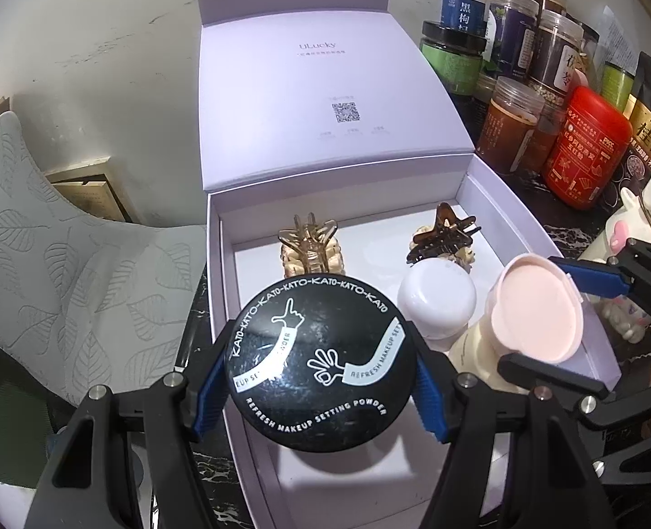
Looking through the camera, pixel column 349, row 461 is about 13.1 centimeters away.
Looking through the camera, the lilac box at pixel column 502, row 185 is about 18.6 centimeters away.
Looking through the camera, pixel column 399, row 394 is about 8.2 centimeters away.
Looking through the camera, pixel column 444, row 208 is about 17.9 centimeters away.
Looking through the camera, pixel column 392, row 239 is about 22.1 centimeters away.
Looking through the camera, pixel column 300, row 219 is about 21.2 centimeters away.
